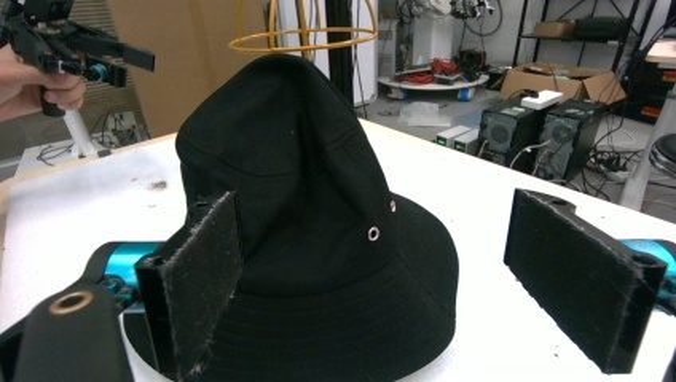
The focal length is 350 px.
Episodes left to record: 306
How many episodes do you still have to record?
I still have 306 episodes to record.
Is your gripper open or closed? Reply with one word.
Open
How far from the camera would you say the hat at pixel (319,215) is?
23.0 cm.
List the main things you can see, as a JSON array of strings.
["black bucket hat", "white tabletop", "black gripper jaws", "yellow wire frame", "hand holding a black device", "cardboard box", "black electronics boxes", "cables", "shelving"]
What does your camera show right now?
A black bucket hat sits on a white tabletop between my gripper's black jaws, with a cluttered workspace behind it.
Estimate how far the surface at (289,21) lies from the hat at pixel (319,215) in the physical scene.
190.9 cm.
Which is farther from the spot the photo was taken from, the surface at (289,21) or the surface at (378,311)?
The surface at (289,21).
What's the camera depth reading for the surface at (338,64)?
151.2 cm.
